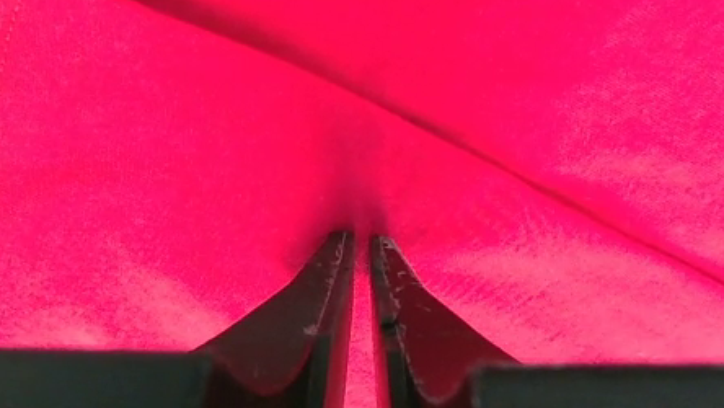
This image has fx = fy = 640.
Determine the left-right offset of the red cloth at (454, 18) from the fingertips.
Right: 1.9 centimeters

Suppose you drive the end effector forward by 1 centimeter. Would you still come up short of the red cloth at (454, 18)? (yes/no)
Yes

